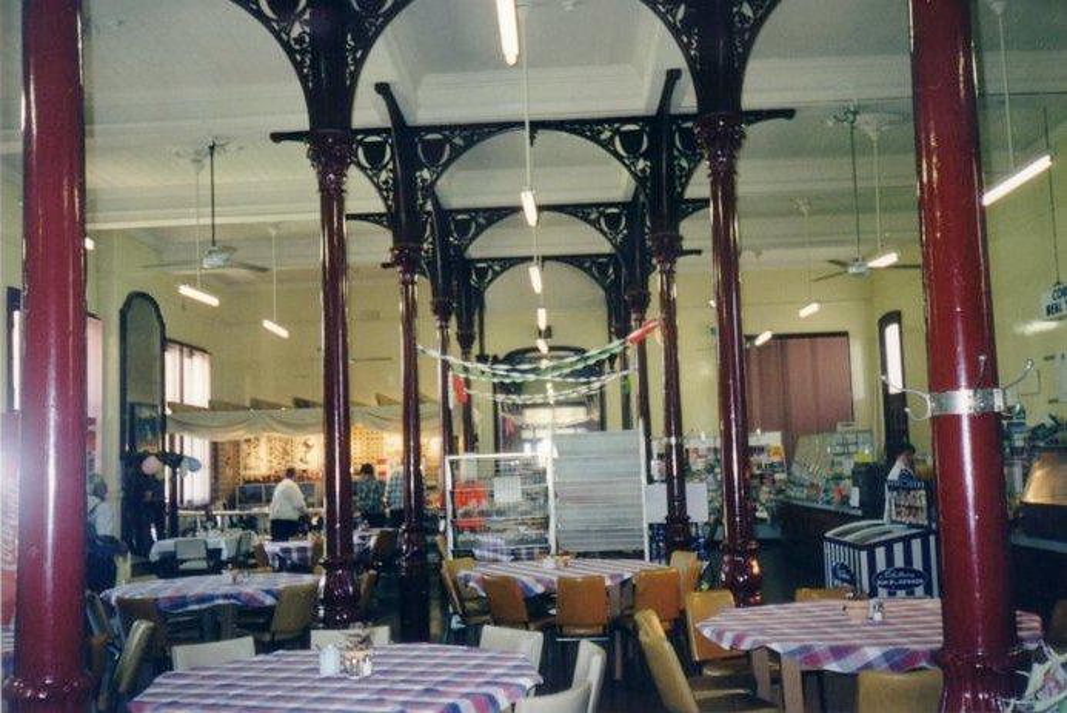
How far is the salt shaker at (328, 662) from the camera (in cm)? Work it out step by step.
Endpoints: (330, 644), (330, 676)
Physical size ~ 13.9 cm
Size in the image = 676 - 644 = 32 px
Focal length ~ 1050 px
Depth = focal length * physical size / size in the image = 1050 * 13.9 / 32 = 456.1 cm
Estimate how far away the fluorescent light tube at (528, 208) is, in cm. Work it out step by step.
Endpoints: (526, 188), (533, 227)
Physical size ~ 35.7 cm
Size in the image = sqrt((533 - 526)**2 + (227 - 188)**2) = 40 px
Depth = focal length * physical size / size in the image = 1050 * 35.7 / 40 = 937.1 cm
